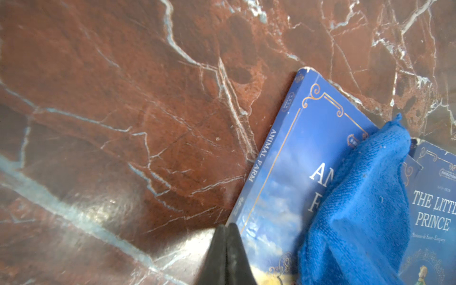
the blue terry cloth seen at (x=341, y=249) offset from fingertips:
7.9 centimeters right / 2.4 centimeters down / 0.4 centimeters forward
the book seen at (x=320, y=127) distance from fingertips:
9.0 centimeters
